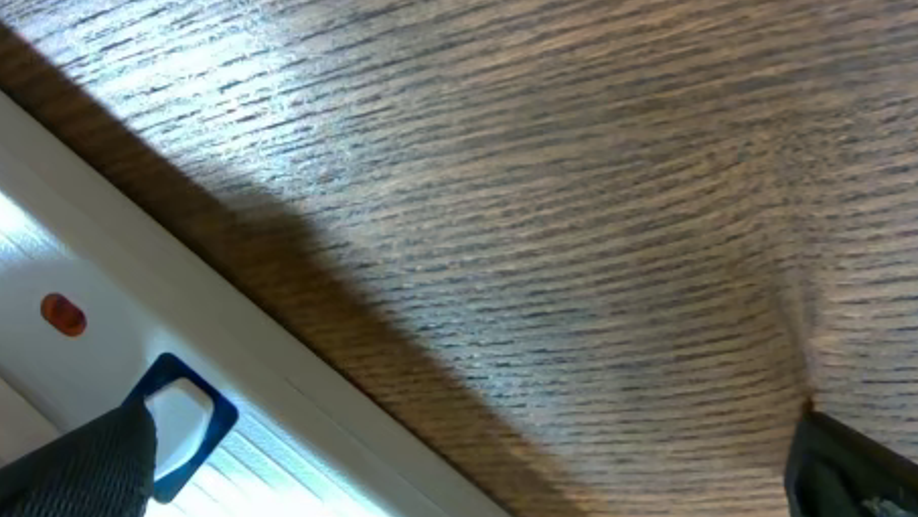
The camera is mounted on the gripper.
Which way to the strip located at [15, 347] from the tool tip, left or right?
Left, I think.
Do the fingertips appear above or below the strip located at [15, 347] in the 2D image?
In the 2D image, the fingertips are below the strip located at [15, 347].
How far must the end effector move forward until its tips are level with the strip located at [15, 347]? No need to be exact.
13 mm ahead.
